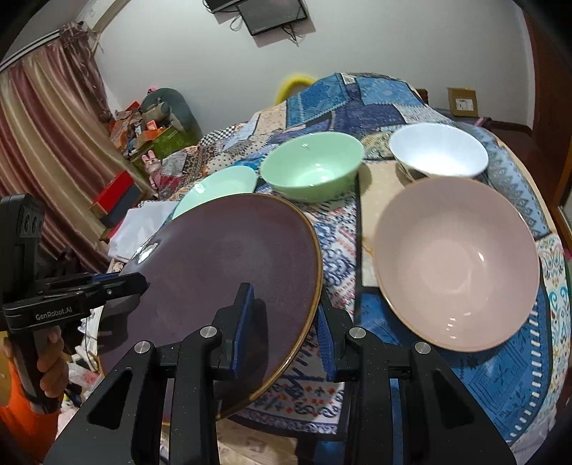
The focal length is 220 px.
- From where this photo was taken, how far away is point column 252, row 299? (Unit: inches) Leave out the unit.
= 4.3
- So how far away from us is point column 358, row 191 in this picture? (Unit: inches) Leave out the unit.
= 10.5
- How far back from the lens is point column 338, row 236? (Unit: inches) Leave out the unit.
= 8.8
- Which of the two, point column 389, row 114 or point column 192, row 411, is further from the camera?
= point column 389, row 114
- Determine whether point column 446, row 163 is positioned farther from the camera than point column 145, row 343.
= yes
